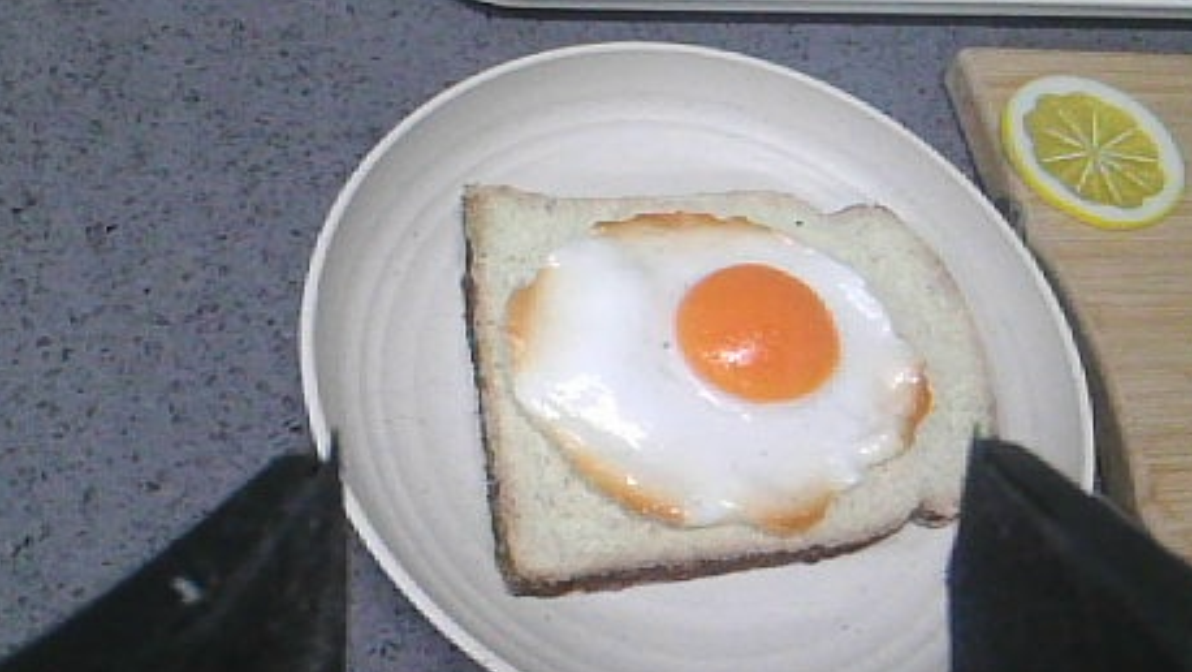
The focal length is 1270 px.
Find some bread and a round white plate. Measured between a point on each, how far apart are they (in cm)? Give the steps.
Bread: at (566, 537), depth ≈ 28.7 cm
Round white plate: at (784, 660), depth ≈ 29.6 cm
Difference across the image ≈ 5.8 cm
Depth difference = 29.6 - 28.7 = 0.9 cm
Distance = √(difference across the image² + depth difference²) = √(5.8² + 0.9²) = 5.9 cm
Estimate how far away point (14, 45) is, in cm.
35.4
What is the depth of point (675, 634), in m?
0.295
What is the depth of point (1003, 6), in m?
0.448
